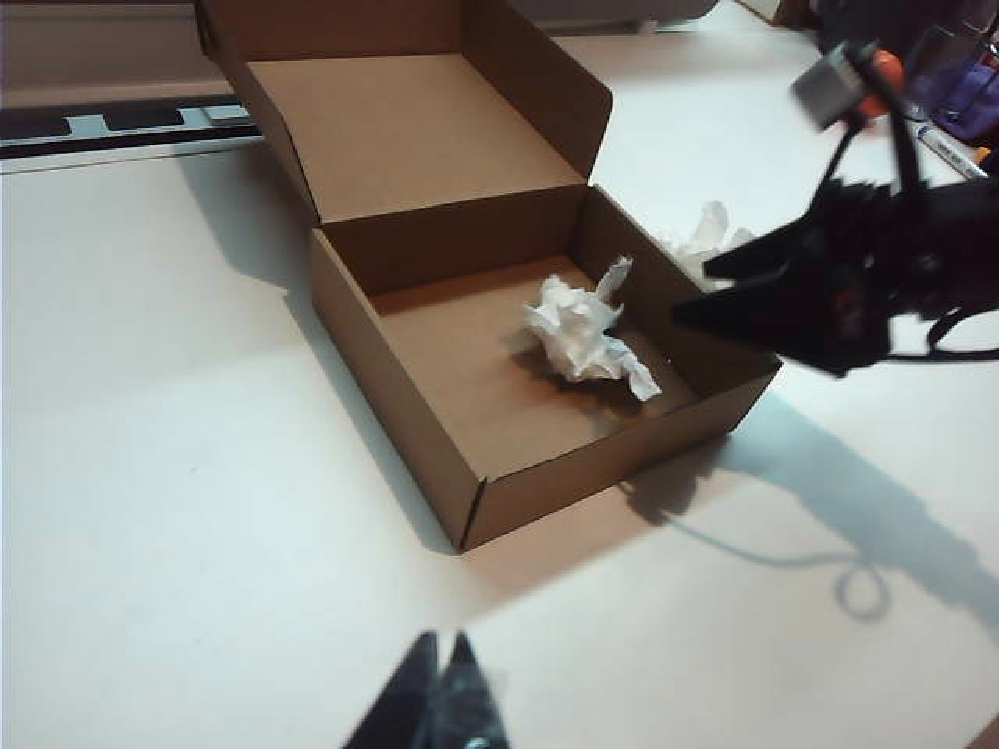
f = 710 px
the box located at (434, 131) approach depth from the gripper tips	44.5 cm.
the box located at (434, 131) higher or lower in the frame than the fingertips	Higher.
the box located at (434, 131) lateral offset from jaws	Left by 4.9 cm.
